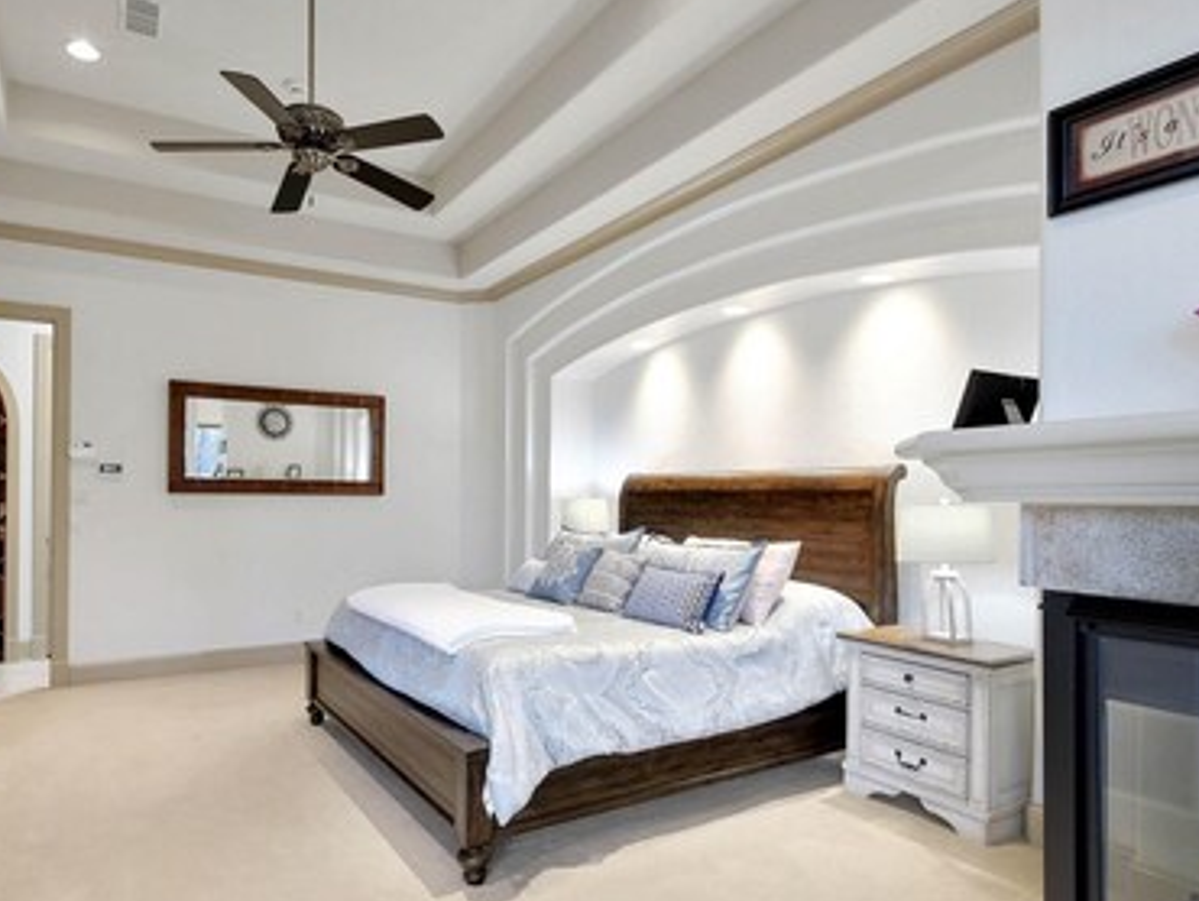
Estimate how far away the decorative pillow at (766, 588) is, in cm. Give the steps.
Endpoints: (784, 541), (753, 625)
Physical size ≈ 38.2 cm
Size in pixels = √((784 − 753)² + (625 − 541)²) = 90 px
Focal length ≈ 800 px
Distance from the camera = focal length × physical size ÷ size in pixels = 800 × 38.2 ÷ 90 = 339.6 cm
